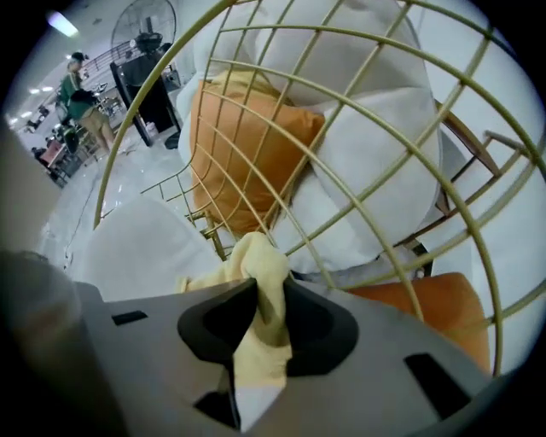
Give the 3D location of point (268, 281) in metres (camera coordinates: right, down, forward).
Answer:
(-0.004, 0.057, 0.104)

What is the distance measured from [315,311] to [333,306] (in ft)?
0.043

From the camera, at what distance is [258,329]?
10.0 cm

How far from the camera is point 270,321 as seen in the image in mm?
97

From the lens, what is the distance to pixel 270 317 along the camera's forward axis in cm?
9.7

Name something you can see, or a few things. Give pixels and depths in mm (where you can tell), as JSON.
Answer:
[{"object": "pale yellow cloth", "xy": [260, 300], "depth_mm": 104}, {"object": "white cushion", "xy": [375, 154]}, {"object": "orange pillow", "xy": [235, 154]}]

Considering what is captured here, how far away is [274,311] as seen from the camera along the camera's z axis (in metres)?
0.097

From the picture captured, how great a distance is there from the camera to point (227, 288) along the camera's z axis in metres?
0.083

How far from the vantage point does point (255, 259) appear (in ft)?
0.374

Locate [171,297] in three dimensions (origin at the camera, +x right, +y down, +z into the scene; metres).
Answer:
(-0.062, 0.050, 0.059)

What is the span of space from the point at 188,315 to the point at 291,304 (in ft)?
0.253

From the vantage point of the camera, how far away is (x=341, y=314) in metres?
0.051

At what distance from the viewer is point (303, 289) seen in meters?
0.086
